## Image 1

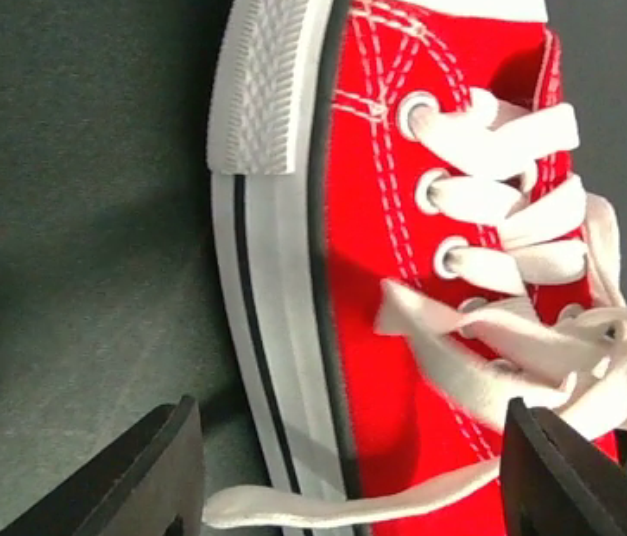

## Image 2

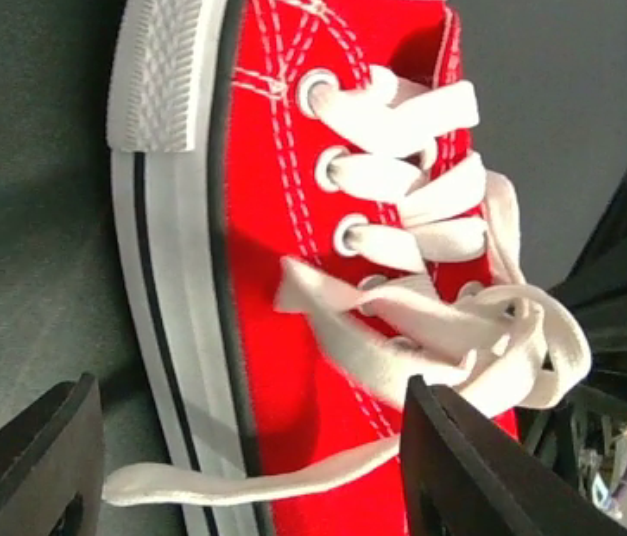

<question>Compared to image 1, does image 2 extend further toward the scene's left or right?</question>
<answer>right</answer>
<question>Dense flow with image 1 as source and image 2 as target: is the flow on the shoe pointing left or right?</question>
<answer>left</answer>
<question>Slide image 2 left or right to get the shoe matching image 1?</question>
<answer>right</answer>
